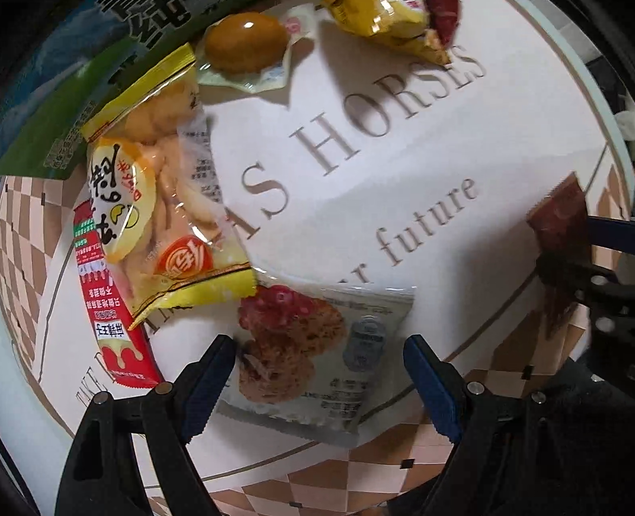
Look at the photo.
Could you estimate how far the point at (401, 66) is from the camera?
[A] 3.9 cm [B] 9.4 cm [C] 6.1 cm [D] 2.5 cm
B
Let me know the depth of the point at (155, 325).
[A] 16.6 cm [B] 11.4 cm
B
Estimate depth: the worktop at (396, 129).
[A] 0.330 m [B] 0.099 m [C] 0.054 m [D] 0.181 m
B
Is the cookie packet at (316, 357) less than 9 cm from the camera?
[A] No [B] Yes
A
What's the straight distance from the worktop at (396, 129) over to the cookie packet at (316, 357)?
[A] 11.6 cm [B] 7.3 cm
A
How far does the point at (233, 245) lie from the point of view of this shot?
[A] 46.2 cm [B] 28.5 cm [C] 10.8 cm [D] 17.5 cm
C
